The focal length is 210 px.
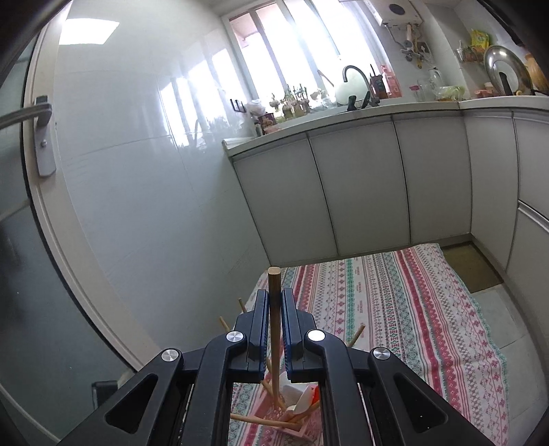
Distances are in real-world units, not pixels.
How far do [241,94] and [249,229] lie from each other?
100.5cm

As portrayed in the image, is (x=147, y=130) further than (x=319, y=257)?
No

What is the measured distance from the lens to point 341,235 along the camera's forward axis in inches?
41.04

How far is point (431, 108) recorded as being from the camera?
605mm

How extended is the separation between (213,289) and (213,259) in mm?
117

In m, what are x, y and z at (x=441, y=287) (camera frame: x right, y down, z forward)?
(0.397, 0.112, 0.386)

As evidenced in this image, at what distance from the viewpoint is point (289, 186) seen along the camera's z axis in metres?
0.998

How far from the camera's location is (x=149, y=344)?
0.342 metres

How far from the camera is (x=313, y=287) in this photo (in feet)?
1.905

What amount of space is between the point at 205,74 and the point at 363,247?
1.279 m

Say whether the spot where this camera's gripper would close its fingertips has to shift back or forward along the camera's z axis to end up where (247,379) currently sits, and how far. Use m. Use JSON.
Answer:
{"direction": "back", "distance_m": 0.062}

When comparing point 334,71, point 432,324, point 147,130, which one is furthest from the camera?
point 334,71

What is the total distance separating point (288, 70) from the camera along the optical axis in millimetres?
1247

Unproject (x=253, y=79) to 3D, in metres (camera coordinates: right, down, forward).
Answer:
(-0.182, -1.313, 1.338)

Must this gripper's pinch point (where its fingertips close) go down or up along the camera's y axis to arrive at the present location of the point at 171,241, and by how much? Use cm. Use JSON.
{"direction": "up", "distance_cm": 3.5}

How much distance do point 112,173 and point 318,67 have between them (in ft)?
5.075

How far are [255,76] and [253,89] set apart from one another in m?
0.124

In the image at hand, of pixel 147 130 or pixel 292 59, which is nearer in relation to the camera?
pixel 147 130

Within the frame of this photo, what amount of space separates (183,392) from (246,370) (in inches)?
1.07

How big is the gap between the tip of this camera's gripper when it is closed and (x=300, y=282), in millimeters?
498

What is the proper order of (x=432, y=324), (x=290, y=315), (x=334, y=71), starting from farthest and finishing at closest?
(x=334, y=71)
(x=432, y=324)
(x=290, y=315)

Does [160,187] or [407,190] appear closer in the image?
[160,187]

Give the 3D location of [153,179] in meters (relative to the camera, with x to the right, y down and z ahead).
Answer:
(-0.378, -0.189, 0.554)

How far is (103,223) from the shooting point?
0.387 metres

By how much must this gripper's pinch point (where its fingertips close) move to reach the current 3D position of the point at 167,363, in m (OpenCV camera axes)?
(-0.040, 0.007, -0.070)

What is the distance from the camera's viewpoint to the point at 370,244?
3.345 feet

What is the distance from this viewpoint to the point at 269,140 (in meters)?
0.901
